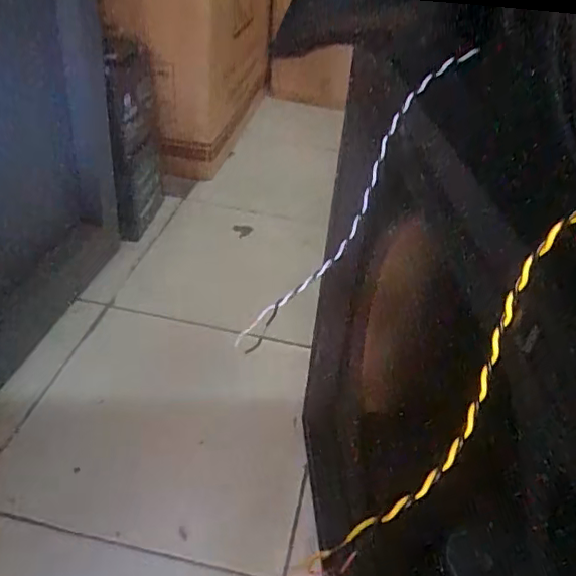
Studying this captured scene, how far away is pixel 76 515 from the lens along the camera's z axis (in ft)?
2.245

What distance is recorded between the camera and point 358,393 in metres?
0.738

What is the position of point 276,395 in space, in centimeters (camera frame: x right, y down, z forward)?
(-1.6, 15.1, 83.0)

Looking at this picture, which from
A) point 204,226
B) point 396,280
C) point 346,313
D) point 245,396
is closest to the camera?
point 396,280

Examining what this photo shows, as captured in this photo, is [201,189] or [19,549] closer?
[19,549]

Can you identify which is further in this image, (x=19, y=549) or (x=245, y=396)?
(x=245, y=396)

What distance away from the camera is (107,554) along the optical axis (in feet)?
2.170

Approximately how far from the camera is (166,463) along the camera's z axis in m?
0.750

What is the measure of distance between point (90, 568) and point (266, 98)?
1010mm

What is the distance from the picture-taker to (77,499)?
69.8 centimetres

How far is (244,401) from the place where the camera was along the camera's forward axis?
32.55 inches

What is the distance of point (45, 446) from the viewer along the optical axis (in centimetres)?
74.8

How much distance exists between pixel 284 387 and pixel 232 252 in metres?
0.386

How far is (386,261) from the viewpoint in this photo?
61.8cm

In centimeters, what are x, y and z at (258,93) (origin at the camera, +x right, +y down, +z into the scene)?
(-6.7, -43.7, 132.2)

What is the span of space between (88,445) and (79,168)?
48.6 cm

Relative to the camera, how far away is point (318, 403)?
77.3cm

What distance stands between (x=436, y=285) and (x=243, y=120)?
72.8cm

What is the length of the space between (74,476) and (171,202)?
0.567 m

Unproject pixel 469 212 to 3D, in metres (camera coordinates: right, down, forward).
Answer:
(0.172, -0.071, 0.558)

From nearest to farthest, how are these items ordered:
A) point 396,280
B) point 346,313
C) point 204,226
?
1. point 396,280
2. point 346,313
3. point 204,226

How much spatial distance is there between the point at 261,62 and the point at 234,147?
19.0cm

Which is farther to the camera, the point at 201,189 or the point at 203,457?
the point at 201,189
